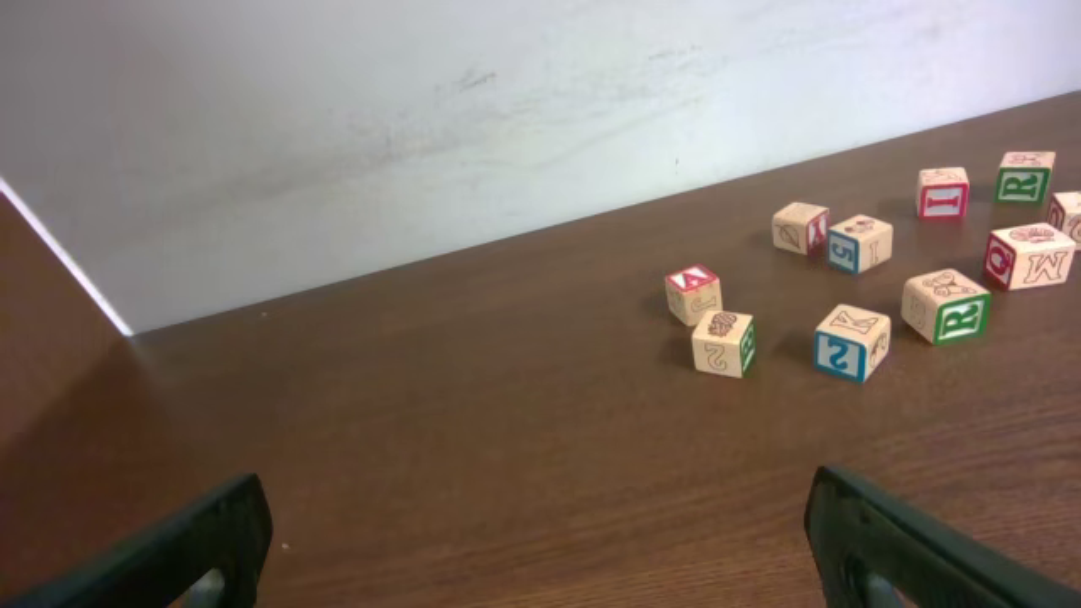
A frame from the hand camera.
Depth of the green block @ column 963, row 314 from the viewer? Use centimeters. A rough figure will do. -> Approx. 32 cm
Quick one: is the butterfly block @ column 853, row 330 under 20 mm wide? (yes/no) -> No
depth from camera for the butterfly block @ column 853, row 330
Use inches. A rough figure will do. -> Approx. 12 in
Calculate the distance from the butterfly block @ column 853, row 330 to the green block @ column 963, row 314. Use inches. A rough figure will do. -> Approx. 3 in
